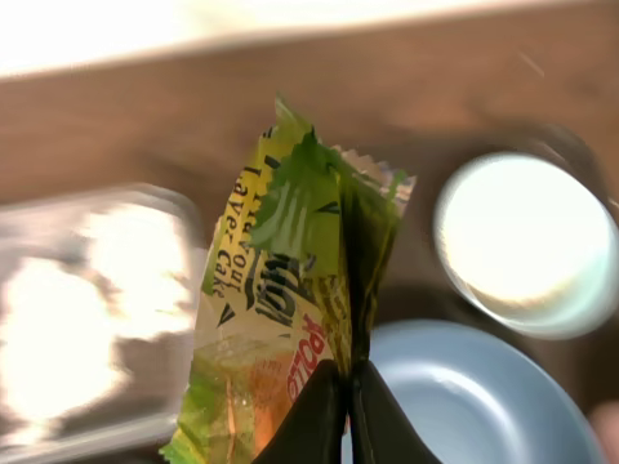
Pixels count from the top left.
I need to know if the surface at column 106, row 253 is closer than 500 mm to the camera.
Yes
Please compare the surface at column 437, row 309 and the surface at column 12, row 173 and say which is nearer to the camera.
The surface at column 437, row 309
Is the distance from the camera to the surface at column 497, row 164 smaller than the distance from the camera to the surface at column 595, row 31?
Yes
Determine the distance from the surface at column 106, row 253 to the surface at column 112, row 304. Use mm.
~37 mm
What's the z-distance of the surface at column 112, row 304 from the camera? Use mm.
~289 mm
